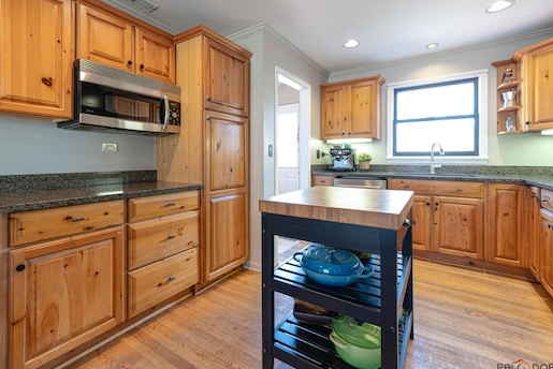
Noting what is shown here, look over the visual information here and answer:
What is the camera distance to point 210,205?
2360 millimetres

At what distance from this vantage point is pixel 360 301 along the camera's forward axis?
3.98ft

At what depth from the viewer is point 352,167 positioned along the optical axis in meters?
4.07

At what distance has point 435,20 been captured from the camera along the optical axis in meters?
2.70

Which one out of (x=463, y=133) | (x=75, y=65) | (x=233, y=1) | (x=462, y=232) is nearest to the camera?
(x=75, y=65)

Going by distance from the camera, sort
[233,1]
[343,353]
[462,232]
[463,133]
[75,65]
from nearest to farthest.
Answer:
[343,353], [75,65], [233,1], [462,232], [463,133]

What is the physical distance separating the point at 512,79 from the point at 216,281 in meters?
3.91

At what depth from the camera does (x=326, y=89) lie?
406cm

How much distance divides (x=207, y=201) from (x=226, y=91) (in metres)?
1.04

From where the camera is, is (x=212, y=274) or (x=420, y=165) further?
(x=420, y=165)

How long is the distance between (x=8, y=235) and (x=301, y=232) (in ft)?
4.65

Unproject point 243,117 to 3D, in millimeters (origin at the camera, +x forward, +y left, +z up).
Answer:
(2683, 354, 696)

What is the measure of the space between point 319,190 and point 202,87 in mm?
1350

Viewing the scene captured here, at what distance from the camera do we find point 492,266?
9.81 feet

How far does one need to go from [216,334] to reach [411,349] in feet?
4.06

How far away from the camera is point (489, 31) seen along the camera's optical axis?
2.97 m

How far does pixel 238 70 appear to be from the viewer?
259 centimetres

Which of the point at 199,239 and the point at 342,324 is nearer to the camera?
the point at 342,324

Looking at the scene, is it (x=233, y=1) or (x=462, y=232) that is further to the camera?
(x=462, y=232)

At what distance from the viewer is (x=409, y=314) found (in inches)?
68.2

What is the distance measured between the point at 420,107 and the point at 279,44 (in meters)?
2.21

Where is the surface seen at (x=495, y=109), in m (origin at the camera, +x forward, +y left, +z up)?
(3.36, -2.60, 0.91)

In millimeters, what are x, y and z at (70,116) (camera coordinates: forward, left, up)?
(1676, 1402, 464)
